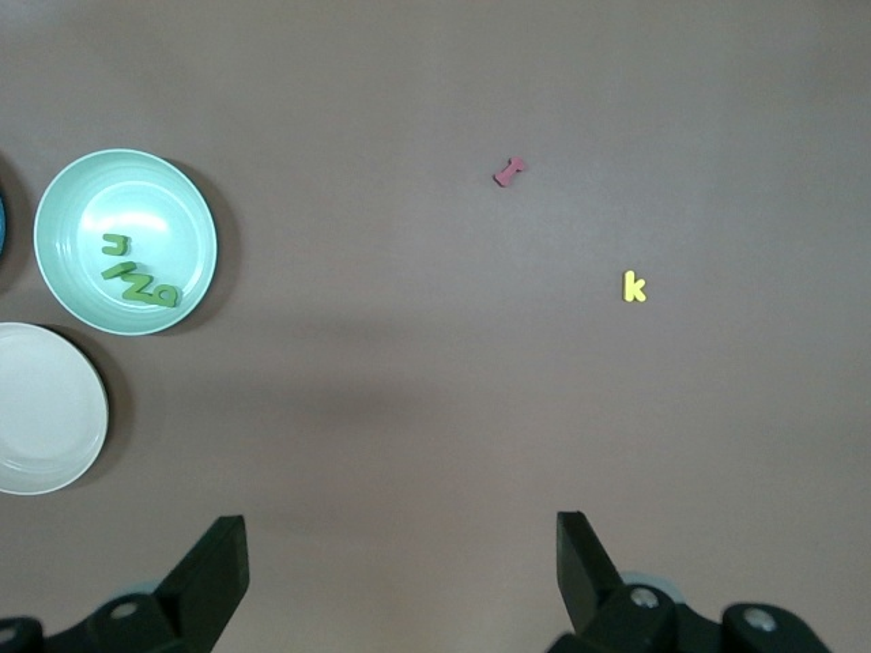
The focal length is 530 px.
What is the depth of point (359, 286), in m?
0.588
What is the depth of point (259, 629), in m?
0.643
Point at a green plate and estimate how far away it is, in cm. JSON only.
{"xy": [128, 193], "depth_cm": 57.5}
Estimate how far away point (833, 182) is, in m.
0.563
